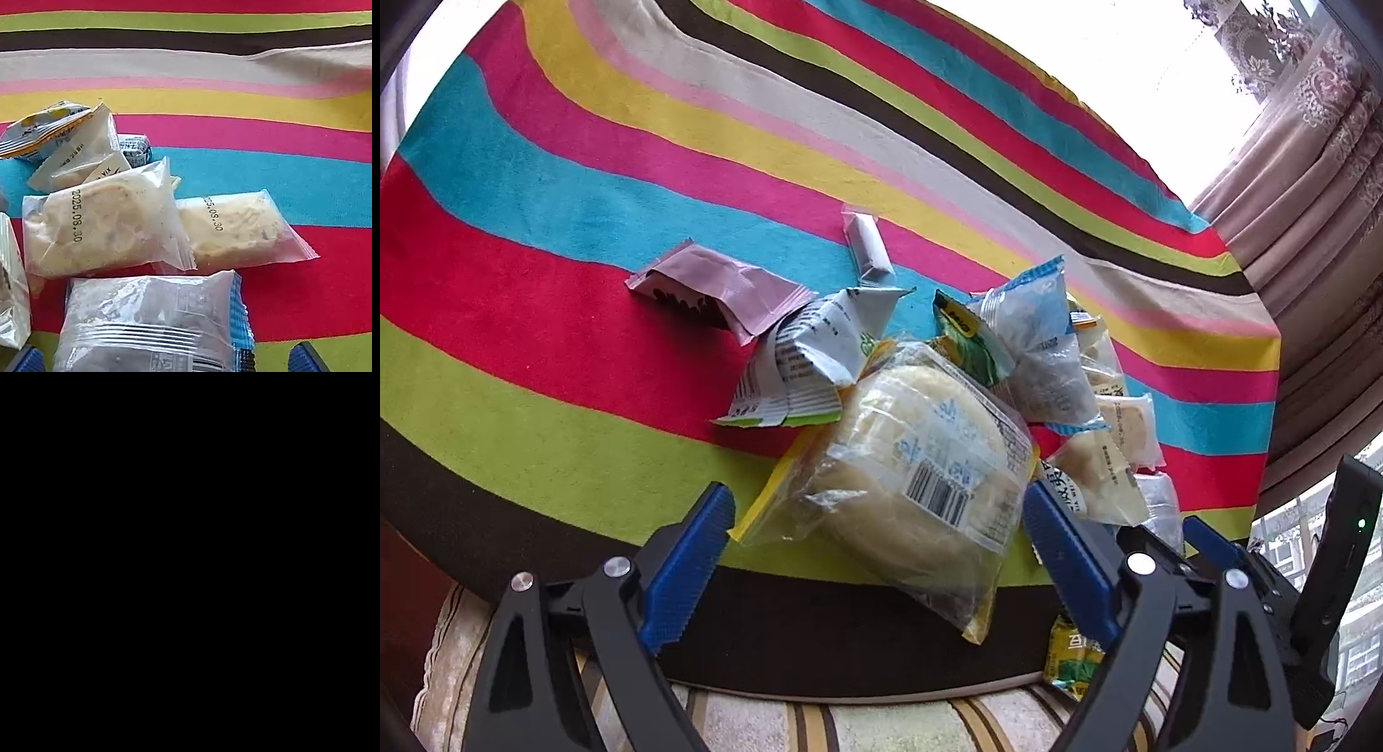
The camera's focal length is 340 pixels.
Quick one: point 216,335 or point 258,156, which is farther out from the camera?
It's point 258,156.
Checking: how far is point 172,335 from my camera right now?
Its depth is about 9.7 centimeters.
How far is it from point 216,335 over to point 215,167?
Estimated: 13.0 centimeters.
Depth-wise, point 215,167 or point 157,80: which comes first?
point 215,167
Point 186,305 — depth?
Approximately 10.6 centimeters.
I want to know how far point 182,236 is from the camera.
13.7 centimeters.
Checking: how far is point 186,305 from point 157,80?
Around 24.1 centimeters, point to point.
